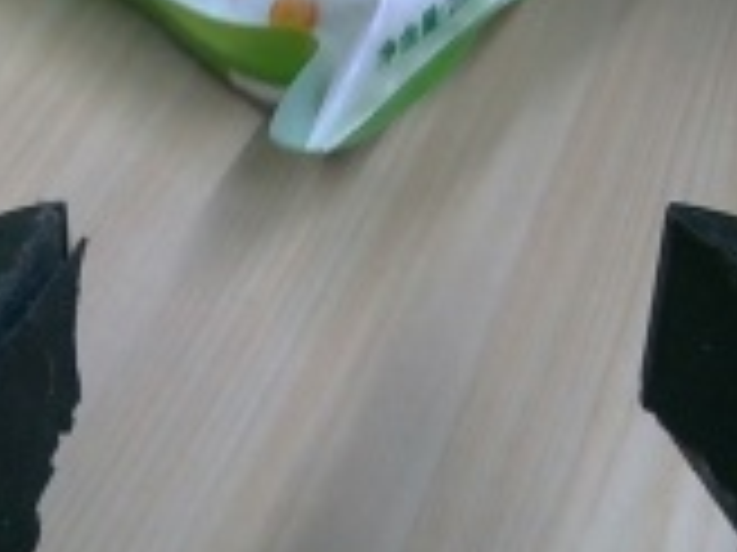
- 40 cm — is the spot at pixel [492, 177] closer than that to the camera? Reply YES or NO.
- YES.
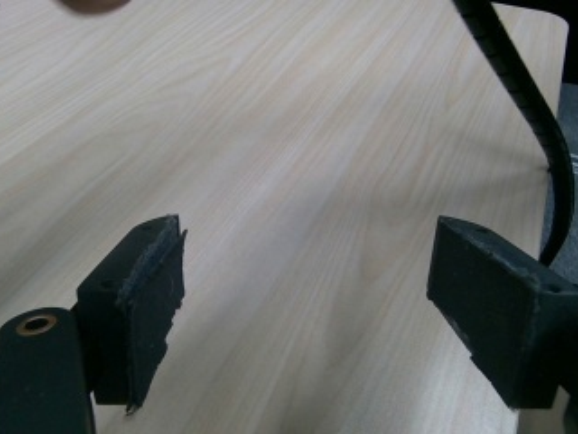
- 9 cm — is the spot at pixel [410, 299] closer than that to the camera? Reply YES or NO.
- NO.
